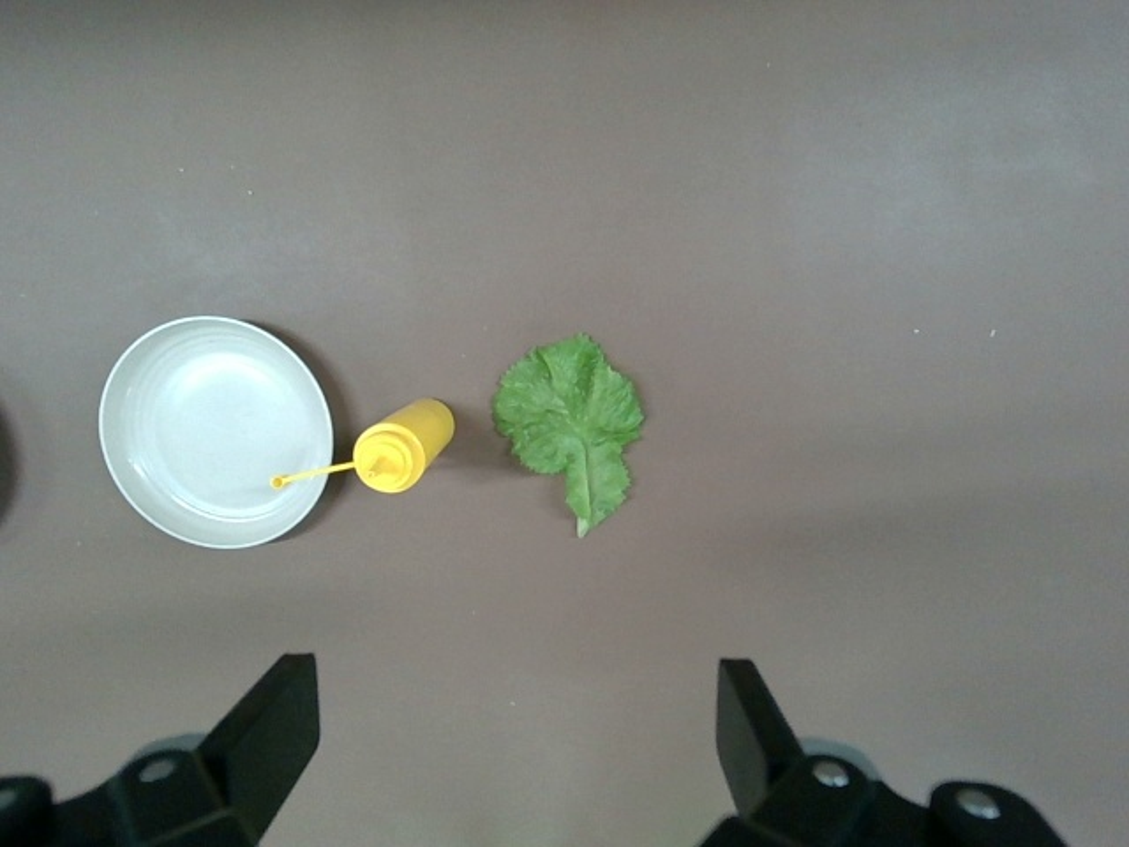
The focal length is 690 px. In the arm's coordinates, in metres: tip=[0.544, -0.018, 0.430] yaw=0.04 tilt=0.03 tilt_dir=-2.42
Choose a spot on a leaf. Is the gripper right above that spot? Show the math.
Leaf: pixel (570, 413)
Going straight down, the gripper lands at: (561, 432)
Offset right in the image ≈ 0.008 m
Offset up in the image ≈ 0.015 m
Image right, in the arm's axes = (cos(yaw), sin(yaw)) = (cos(0.04), sin(0.04)) = (0.999, 0.040)
Image up, in the arm's axes = (-sin(yaw), cos(yaw)) = (-0.040, 0.999)
Move = offset right · image right + offset up · image up = 0.008 · (0.999, 0.040) + 0.015 · (-0.040, 0.999) = (0.007, 0.015) m
Target = tip + move = (0.544, -0.018) + (0.007, 0.015) = (0.551, -0.003) m
Length of the move = √(0.007² + 0.015²) = 0.017 m
Lined up (within 0.02 m)? 0.017 < 0.02, so yes
